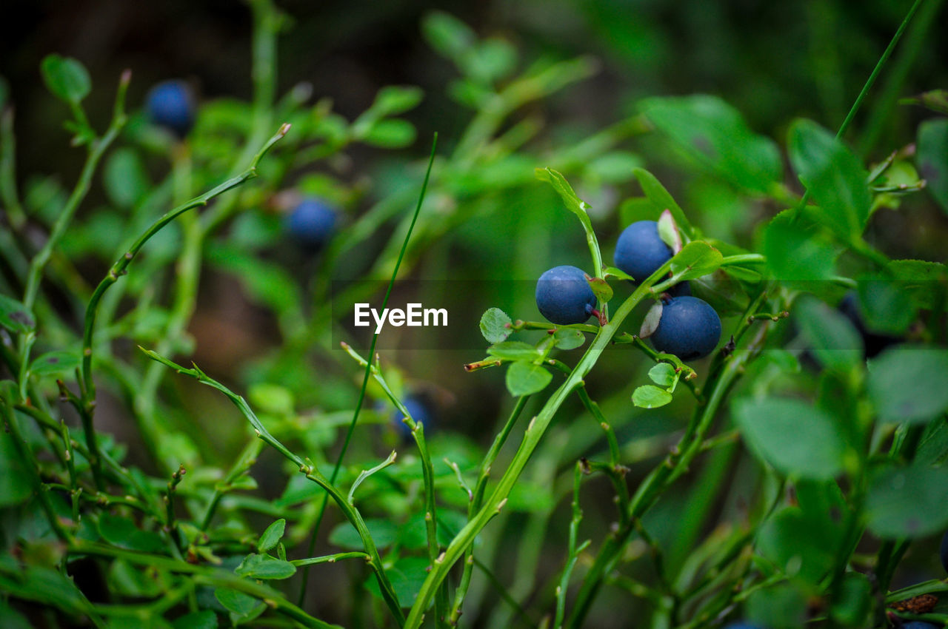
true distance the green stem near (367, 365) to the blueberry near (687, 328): 3.4 centimeters.
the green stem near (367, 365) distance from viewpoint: 8.3 centimeters.
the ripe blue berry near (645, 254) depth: 8.4 centimeters.
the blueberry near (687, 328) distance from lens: 7.8 centimeters.
